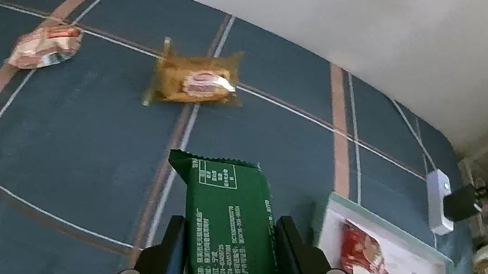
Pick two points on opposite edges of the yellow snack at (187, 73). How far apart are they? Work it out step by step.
Actual size ≈ 9.6 cm
Edge pixels: (154, 71), (239, 77)
Apparent size = √((239 - 154)² + (77 - 71)²) = 85 px
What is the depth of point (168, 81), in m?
0.283
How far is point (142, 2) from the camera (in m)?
0.377
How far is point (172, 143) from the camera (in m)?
0.290
